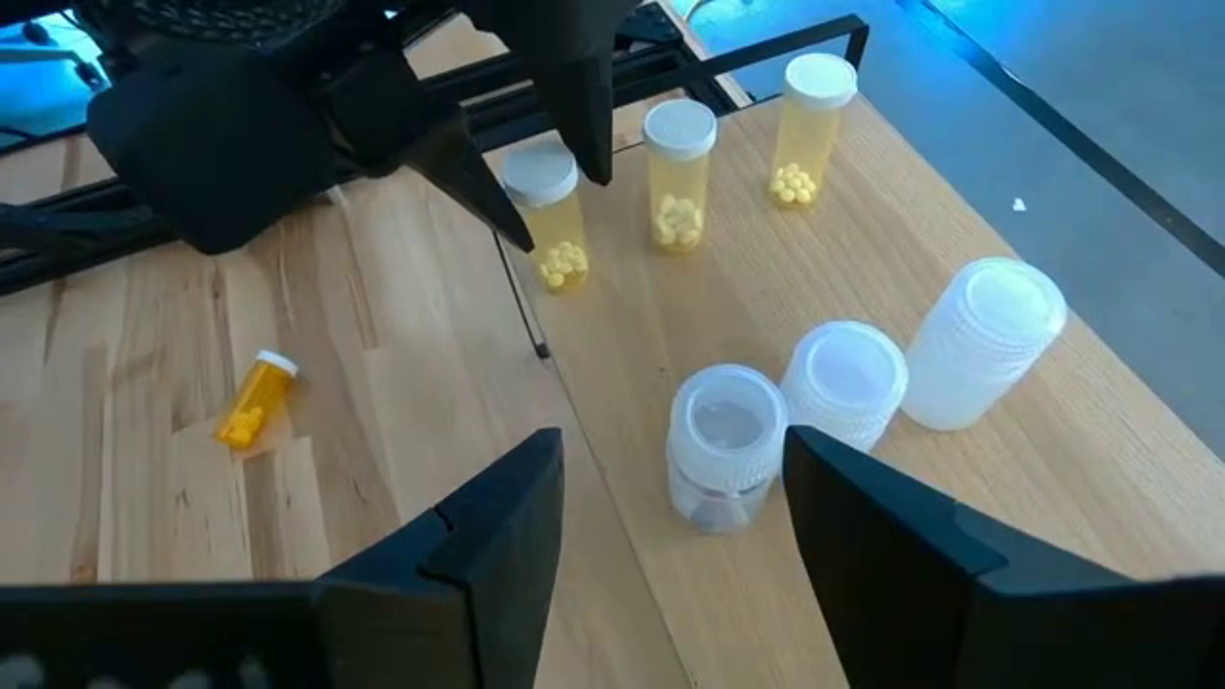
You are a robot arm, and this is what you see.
At a 0.05 m opening, is the white cap at pixel (678, 125) narrow enough for the gripper fingers? (Y/N)

Y

what's the camera-frame offset from the yellow medicine bottle at pixel (824, 83) to the white cap at pixel (678, 125) (left/right, up/down, forward/back)? In m, please.

left 0.055 m, down 0.019 m and back 0.007 m

